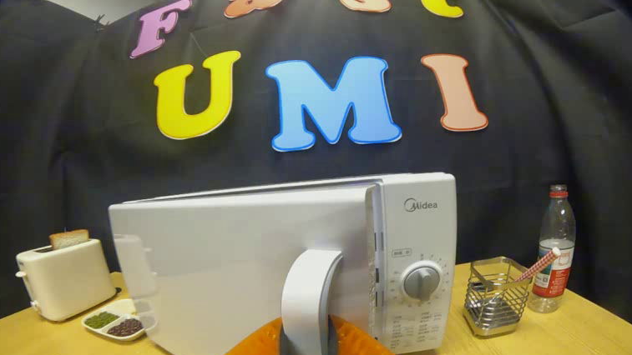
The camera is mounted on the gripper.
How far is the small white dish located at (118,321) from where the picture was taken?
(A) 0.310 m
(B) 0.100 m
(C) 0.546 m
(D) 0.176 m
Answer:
(A) 0.310 m
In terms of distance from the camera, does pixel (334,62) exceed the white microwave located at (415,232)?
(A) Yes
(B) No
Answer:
(A) Yes
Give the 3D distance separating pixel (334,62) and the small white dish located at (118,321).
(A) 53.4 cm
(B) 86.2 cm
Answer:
(B) 86.2 cm
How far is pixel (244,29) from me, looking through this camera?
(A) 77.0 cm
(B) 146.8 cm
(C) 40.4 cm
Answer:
(A) 77.0 cm
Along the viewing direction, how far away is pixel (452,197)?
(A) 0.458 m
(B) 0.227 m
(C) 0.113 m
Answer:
(B) 0.227 m
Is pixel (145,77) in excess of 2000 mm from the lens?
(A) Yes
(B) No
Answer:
(B) No
